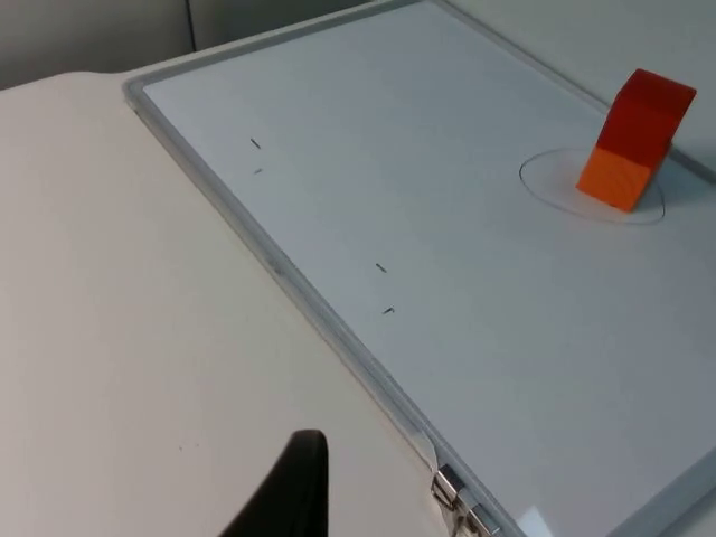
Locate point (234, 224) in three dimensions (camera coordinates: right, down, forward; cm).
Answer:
(-10.4, -4.6, 55.8)

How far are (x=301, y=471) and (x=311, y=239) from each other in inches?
18.03

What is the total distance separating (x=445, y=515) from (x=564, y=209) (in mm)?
293

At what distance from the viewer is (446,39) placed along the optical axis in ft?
2.515

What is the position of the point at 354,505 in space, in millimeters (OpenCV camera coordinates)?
(-5, 132, 407)

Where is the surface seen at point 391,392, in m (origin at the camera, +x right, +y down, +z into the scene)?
(0.019, 0.074, 0.455)

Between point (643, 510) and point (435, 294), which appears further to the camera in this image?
point (435, 294)

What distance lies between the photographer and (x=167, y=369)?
1.527 feet

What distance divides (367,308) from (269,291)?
0.250ft

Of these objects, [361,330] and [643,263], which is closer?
[361,330]

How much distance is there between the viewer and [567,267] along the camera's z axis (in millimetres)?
537

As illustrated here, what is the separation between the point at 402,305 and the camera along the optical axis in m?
0.504

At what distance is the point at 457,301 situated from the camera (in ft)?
1.667

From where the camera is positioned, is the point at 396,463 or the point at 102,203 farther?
the point at 102,203

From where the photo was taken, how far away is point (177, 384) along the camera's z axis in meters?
0.458

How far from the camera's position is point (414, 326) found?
1.613 ft

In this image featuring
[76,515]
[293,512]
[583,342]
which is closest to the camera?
[293,512]

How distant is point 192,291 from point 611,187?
35.1 cm

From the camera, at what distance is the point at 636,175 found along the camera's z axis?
1.825 feet

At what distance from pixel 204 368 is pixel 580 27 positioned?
1.995 ft

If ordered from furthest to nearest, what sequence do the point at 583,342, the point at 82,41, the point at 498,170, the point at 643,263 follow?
the point at 82,41 > the point at 498,170 > the point at 643,263 > the point at 583,342

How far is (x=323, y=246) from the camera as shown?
0.542m

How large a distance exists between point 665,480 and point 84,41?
2.269ft
